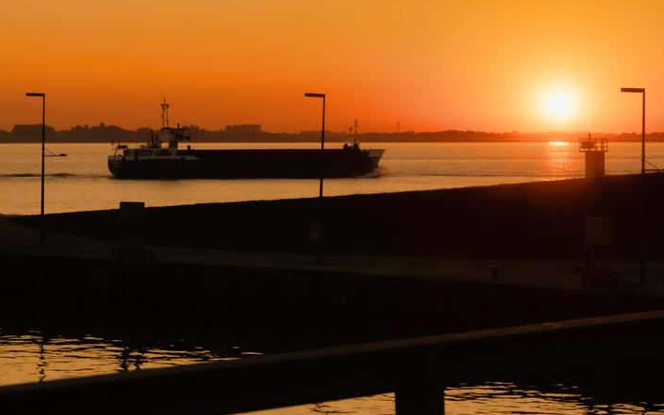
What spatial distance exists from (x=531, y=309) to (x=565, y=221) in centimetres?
2014

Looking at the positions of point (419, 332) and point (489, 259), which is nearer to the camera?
point (419, 332)

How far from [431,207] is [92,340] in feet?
67.9

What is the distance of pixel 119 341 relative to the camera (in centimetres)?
4433

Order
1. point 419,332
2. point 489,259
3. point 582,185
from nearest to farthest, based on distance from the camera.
point 419,332
point 489,259
point 582,185

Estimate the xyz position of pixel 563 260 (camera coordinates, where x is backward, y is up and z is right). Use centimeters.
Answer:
(-4966, -197, 848)

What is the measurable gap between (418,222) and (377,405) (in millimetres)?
25010

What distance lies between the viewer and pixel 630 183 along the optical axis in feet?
206

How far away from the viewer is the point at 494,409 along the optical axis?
107ft

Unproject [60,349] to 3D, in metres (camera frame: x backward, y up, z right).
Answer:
(-42.89, -4.78, -9.05)

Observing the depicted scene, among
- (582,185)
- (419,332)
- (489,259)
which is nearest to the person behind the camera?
(419,332)

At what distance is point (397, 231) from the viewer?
188 feet

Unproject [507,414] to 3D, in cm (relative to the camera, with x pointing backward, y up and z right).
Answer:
(-3237, -501, 420)

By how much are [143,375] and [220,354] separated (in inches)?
1504

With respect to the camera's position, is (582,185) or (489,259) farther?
(582,185)

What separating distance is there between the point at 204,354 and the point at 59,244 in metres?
16.4

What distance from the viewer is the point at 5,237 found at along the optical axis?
194 feet

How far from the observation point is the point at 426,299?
4055 cm

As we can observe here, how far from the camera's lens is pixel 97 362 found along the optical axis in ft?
133

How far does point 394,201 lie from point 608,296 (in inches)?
982

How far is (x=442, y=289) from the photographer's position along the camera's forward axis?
40.3 m

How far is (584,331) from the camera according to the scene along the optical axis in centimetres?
332
